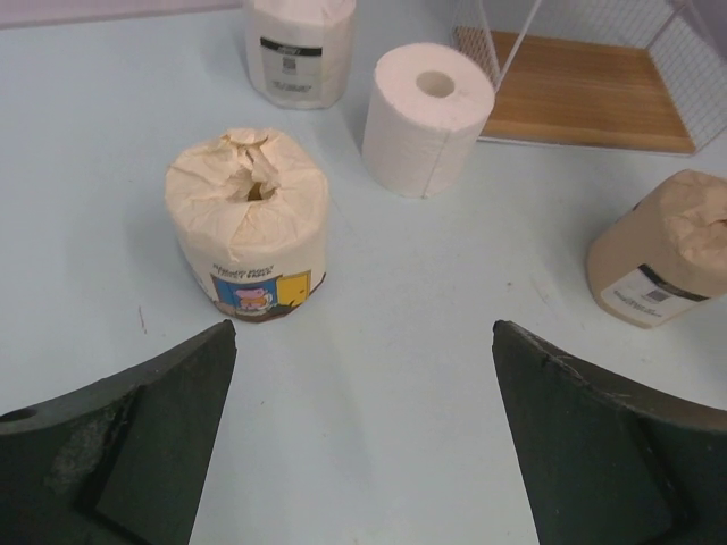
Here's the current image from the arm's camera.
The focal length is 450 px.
Relative to the camera, the labelled roll at [298, 48] sits at a depth of 16.7 in.
Of point [48, 131] and the cream roll at [248, 221], the one in front from the camera's view is the cream roll at [248, 221].
The Euclidean distance from the cream roll at [248, 221] to the tan roll at [662, 250] measures 12.8 in.
Looking at point [364, 27] and the tan roll at [662, 250], the one further back is point [364, 27].
Judging by eye, the bare white roll at [427, 117] is 15.0 in from the camera.
A straight line from point [258, 454] to the labelled roll at [298, 48] would be 14.4 in long.
Along the viewing axis, point [368, 145] lies beyond point [289, 485] by 4.6 in.
